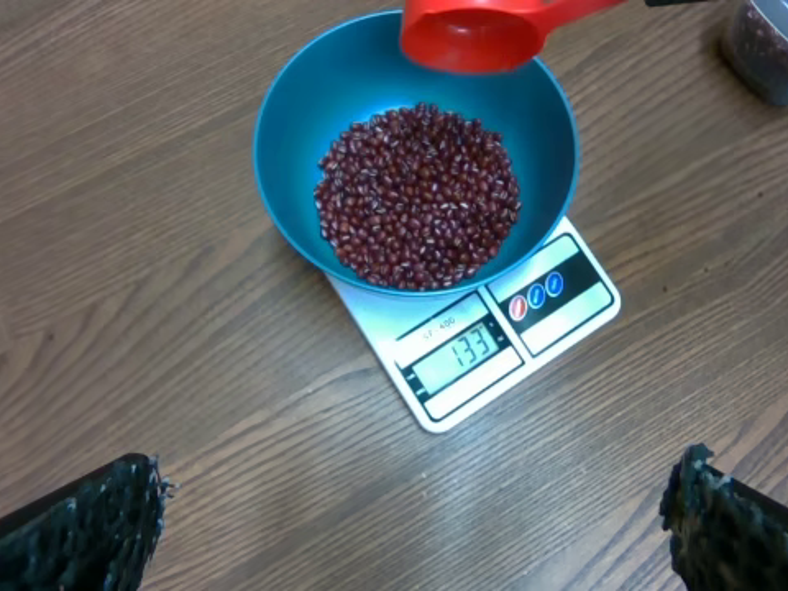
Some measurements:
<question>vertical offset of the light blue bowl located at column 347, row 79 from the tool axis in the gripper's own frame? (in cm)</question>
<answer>Move 4.9 cm up.</answer>
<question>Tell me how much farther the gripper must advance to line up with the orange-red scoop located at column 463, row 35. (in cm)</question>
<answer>Around 20.1 cm forward.</answer>
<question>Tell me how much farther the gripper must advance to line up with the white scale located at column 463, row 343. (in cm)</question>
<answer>Around 21.4 cm forward.</answer>
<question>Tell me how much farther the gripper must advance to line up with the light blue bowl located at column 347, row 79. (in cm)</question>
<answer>Around 27.6 cm forward.</answer>
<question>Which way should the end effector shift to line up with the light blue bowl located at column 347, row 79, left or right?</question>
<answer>The answer is left.</answer>
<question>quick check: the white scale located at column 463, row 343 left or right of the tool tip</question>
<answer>Right, no doubt.</answer>
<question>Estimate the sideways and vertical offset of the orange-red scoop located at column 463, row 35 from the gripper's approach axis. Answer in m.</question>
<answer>It's 0.020 m right and 0.073 m up.</answer>
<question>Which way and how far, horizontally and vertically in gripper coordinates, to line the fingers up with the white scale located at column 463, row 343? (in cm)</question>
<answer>You'd move 2.7 cm right and 10.0 cm down.</answer>
